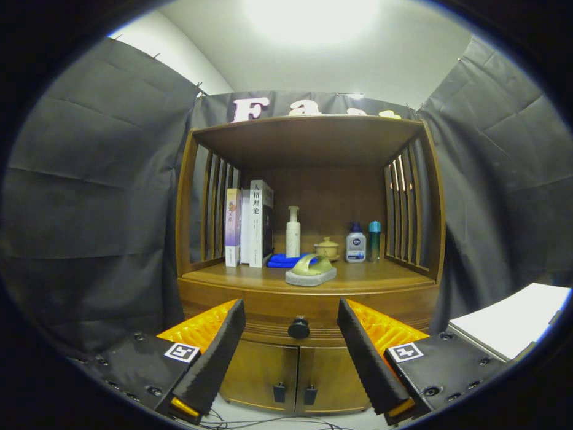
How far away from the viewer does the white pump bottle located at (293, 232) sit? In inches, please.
That's 22.8 inches.
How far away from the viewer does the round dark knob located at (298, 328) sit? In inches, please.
That's 10.6 inches.
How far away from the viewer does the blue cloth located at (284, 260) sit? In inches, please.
That's 20.2 inches.
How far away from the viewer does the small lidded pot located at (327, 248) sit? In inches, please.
That's 22.4 inches.
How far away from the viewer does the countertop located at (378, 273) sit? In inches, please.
That's 16.1 inches.
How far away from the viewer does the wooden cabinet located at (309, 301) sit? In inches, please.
That's 12.2 inches.
